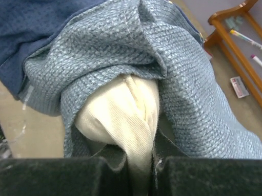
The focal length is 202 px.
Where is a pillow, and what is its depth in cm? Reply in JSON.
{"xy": [128, 112], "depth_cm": 8.8}
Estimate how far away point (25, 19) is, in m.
0.134
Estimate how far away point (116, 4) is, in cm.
9.9
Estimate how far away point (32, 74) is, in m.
0.109
